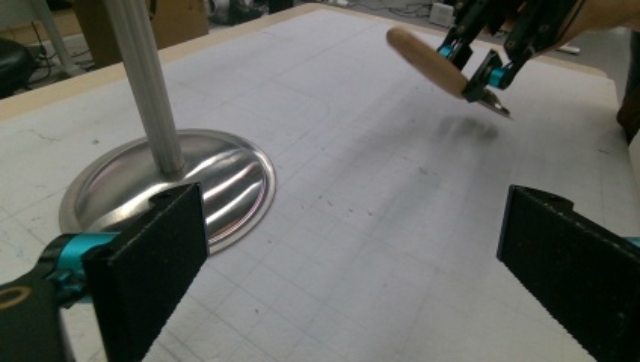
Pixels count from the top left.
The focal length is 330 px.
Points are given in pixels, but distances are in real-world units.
How long would a straight line from the spot at [563, 103] to the spot at [209, 147] be? Answer: roughly 42.9 centimetres
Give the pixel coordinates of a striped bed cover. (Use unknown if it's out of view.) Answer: unknown
